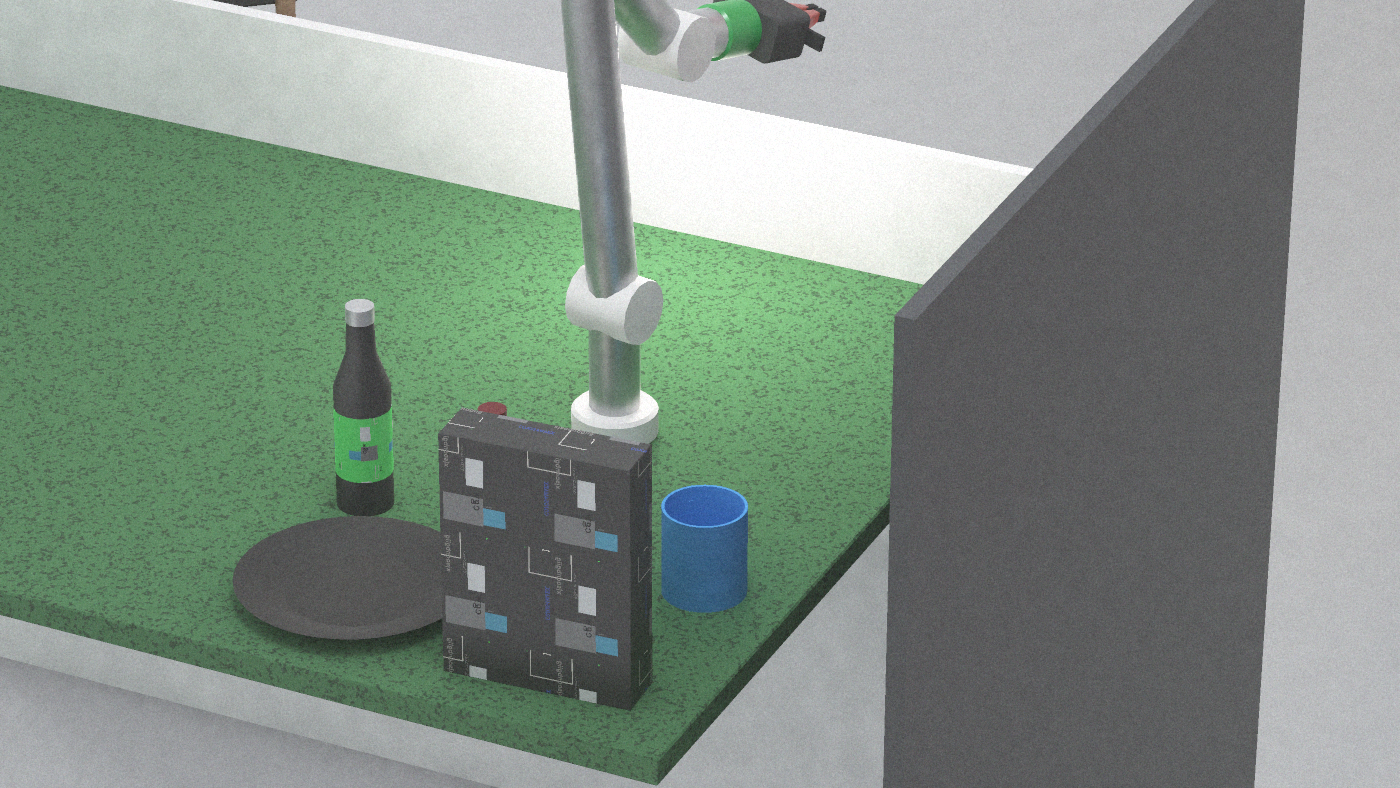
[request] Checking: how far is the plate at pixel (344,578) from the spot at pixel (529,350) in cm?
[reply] 53 cm
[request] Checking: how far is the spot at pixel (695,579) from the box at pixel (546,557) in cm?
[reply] 24 cm
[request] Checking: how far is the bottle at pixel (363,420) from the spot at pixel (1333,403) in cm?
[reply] 236 cm
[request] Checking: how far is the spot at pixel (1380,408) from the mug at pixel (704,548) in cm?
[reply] 235 cm
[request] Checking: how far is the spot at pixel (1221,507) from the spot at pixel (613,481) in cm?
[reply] 94 cm
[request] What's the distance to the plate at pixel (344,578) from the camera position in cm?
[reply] 530 cm
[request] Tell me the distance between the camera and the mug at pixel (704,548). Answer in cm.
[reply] 521 cm
